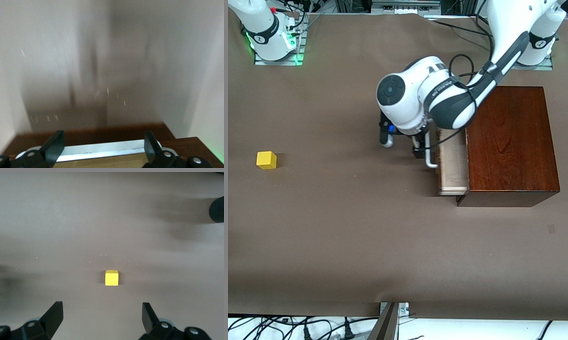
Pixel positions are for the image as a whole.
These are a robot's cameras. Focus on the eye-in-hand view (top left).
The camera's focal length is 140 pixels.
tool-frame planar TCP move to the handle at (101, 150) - Left: 0.5 cm, then down: 2.5 cm.
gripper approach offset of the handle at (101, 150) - 1.2 cm.
